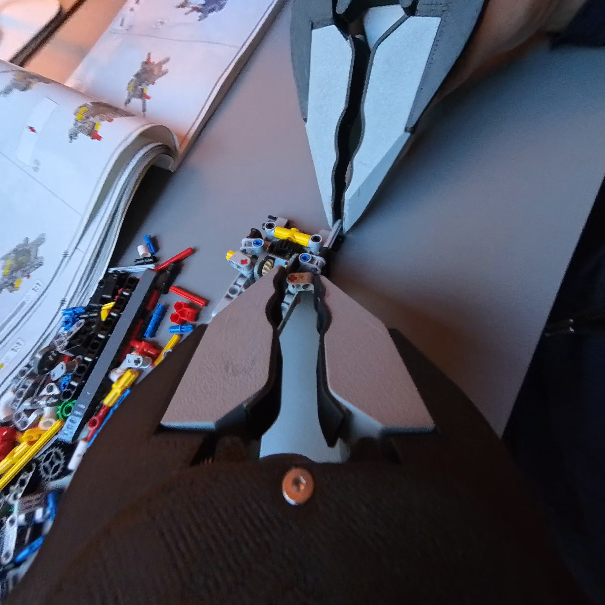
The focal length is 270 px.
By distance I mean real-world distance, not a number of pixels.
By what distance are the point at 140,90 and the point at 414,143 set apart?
26.3cm

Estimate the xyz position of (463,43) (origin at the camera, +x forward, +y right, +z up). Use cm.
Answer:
(10.9, 6.6, 10.7)

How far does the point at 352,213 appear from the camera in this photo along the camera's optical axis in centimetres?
16.6

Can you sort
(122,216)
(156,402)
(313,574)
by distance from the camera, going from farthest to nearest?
(122,216) > (156,402) > (313,574)

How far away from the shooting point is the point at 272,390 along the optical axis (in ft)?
0.242

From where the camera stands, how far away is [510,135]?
0.597ft

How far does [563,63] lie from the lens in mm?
189

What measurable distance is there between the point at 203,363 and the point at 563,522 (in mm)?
181

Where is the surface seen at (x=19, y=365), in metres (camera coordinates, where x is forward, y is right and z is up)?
(0.195, -0.208, -0.046)

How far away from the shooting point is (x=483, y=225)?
0.555 feet

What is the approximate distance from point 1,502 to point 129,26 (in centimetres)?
45.0

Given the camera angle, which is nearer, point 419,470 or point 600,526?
point 419,470

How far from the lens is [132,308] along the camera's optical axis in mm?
182

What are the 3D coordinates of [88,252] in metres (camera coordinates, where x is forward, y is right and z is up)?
(0.200, -0.162, 0.038)

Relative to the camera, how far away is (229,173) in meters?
0.217

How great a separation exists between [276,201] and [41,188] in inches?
7.47

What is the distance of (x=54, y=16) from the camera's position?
1.105ft

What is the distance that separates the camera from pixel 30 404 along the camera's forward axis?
173mm

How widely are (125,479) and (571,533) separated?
0.187 metres

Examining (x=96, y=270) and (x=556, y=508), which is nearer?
(x=556, y=508)

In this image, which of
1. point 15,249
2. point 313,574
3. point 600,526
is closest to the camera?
point 313,574

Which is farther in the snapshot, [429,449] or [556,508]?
[556,508]

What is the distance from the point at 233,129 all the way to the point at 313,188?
9.9cm
